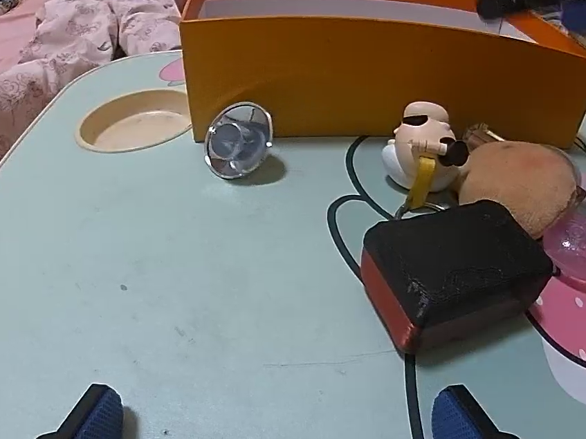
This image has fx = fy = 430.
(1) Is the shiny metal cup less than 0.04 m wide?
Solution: yes
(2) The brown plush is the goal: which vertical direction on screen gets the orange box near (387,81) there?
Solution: down
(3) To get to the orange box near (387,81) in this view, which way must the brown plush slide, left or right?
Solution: left
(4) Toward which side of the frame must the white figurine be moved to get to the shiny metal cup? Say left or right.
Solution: left
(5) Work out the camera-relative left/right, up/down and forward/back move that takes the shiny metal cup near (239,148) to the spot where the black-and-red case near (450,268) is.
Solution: 0.07 m right; 0.05 m down; 0.06 m back
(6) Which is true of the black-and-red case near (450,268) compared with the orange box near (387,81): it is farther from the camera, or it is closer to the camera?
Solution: closer
